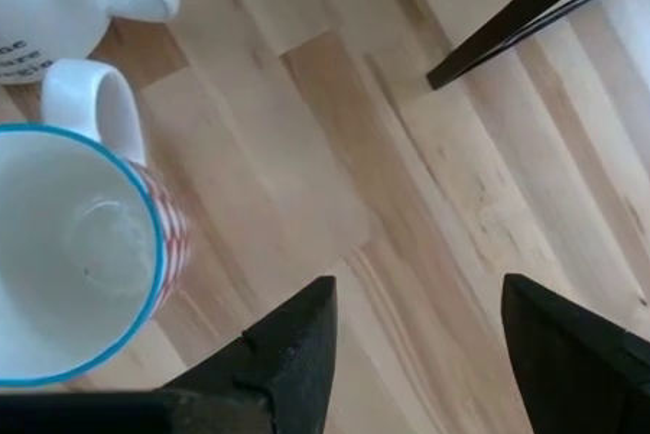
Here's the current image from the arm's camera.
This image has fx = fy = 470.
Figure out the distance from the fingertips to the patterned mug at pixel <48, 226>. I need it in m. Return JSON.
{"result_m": 0.214}
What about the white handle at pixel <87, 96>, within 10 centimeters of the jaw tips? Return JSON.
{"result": false}
